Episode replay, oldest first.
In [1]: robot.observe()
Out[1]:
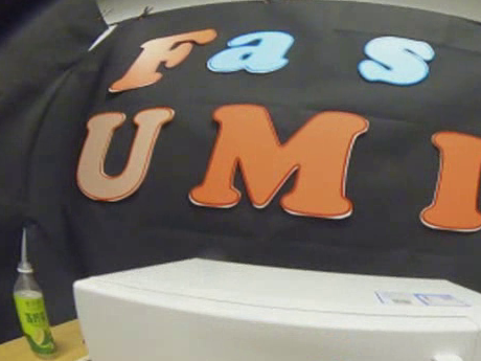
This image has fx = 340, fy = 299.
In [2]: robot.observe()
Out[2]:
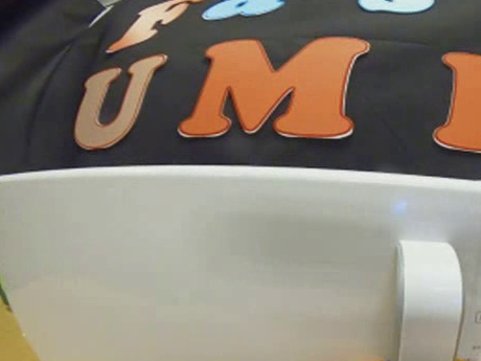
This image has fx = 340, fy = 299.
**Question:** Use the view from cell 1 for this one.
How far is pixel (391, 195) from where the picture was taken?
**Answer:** The depth is 619 mm.

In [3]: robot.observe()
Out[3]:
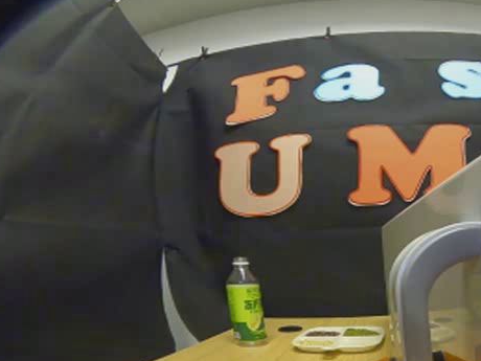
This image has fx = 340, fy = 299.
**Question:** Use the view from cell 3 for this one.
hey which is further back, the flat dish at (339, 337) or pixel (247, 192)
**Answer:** pixel (247, 192)

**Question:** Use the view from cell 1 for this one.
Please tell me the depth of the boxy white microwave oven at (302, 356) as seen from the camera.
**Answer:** Roughly 199 mm from the viewpoint.

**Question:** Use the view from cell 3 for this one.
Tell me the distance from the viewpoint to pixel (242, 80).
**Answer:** It's about 1227 mm away.

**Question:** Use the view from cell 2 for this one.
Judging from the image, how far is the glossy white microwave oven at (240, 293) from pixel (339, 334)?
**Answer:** About 50 mm apart.

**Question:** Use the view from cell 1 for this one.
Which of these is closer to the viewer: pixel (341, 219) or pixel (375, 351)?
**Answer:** It's pixel (375, 351).

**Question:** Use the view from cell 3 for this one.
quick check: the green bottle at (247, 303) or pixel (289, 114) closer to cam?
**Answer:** That would be the green bottle at (247, 303).

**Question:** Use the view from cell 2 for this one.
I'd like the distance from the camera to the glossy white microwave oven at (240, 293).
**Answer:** Around 146 mm.

